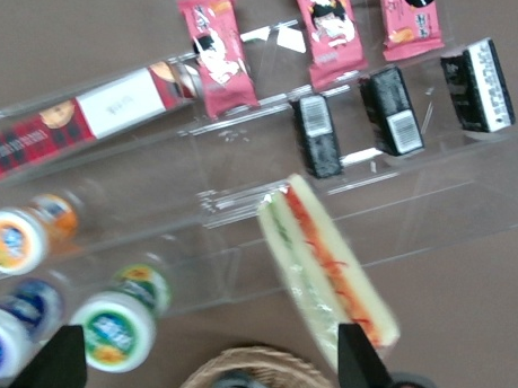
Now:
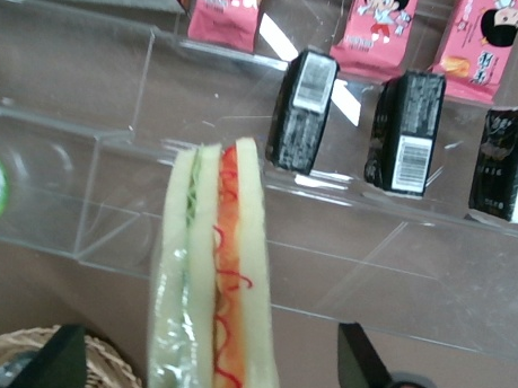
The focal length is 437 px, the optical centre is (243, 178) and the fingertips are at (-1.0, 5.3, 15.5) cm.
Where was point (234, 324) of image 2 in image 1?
[349, 291]
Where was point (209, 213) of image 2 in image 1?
[297, 235]
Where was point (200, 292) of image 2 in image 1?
[319, 283]
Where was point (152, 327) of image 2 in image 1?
[303, 316]
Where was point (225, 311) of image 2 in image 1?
[340, 287]
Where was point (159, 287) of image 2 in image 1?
[293, 291]
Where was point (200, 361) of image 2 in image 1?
[341, 320]
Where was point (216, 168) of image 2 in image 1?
[285, 205]
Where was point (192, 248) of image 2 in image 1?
[300, 261]
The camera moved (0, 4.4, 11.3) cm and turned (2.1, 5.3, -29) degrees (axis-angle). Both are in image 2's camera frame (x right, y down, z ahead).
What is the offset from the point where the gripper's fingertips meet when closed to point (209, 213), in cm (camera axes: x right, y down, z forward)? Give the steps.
Same point in image 1: (297, 235)
Lens distortion: small
Corrected for the turn = (297, 235) rotated by (-2.1, -5.3, 29) degrees = (220, 260)
Parallax in y = 260 - 213 = 47 px
Pixels from centre = 260 - 178 = 82 px
Depth = (focal length * move down - pixels from centre * move ahead) / parallax = (437 * 4.4 - 82 * 11.3) / 47 = (1922.8 - 926.6) / 47 = 996.2 / 47 = 21.2 cm
Right of the camera = (x - centre x) * depth / focal length = (209 - 243) * 21.2 / 437 = -1.6 cm
Down from the camera = (y - centre y) * depth / focal length = (213 - 178) * 21.2 / 437 = 1.7 cm
From the fingertips = (right, down, depth) - fingertips = (-1.6, 1.7, 21.2) - (-1.0, 5.3, 15.5) = (-0.6, -3.6, 5.7) cm
Between the fingers? no
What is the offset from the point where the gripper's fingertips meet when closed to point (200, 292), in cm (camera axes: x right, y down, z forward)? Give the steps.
Same point in image 1: (319, 283)
Lens distortion: small
Corrected for the turn = (319, 283) rotated by (-2.1, -5.3, 29) degrees = (216, 313)
Parallax in y = 313 - 292 = 21 px
Pixels from centre = 313 - 178 = 135 px
Depth = (focal length * move down - pixels from centre * move ahead) / parallax = (437 * 4.4 - 135 * 11.3) / 21 = (1922.8 - 1525.5) / 21 = 397.3 / 21 = 18.9 cm
Right of the camera = (x - centre x) * depth / focal length = (200 - 243) * 18.9 / 437 = -1.9 cm
Down from the camera = (y - centre y) * depth / focal length = (292 - 178) * 18.9 / 437 = 4.9 cm
From the fingertips = (right, down, depth) - fingertips = (-1.9, 4.9, 18.9) - (-1.0, 5.3, 15.5) = (-0.9, -0.4, 3.4) cm
Between the fingers? no
